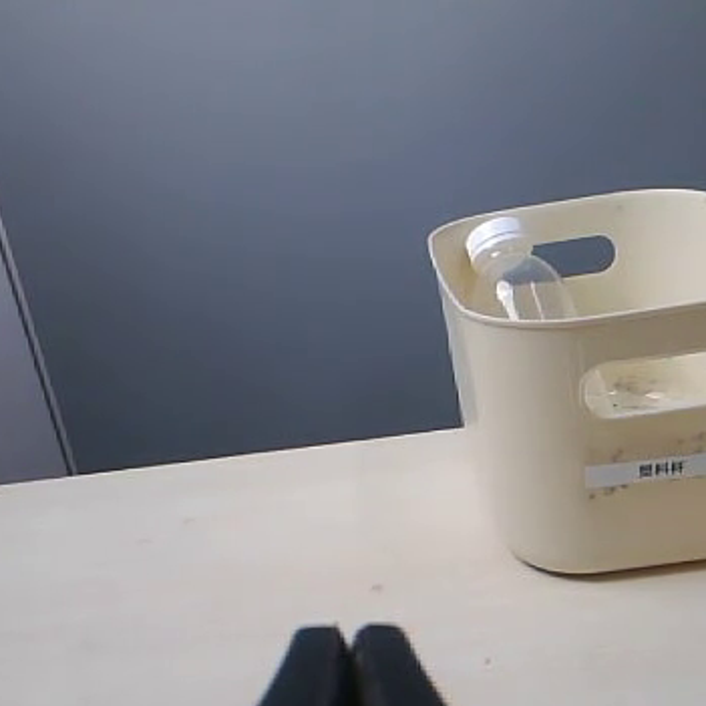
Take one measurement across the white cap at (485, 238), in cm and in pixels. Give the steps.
Real size ≈ 3.7 cm
Edge pixels: (466, 247), (519, 223)
Size in pixels = √((519 - 466)² + (247 - 223)²) = 58 px
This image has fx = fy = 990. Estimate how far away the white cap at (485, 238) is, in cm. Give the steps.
Distance = focal length × real size / size in pixels = 990 × 3.7 / 58 = 63.2 cm
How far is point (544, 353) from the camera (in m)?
0.473
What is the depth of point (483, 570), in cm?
55.2
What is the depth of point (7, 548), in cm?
66.1
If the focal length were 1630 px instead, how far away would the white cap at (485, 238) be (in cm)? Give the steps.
Distance = focal length × real size / size in pixels = 1630 × 3.7 / 58 = 104.0 cm
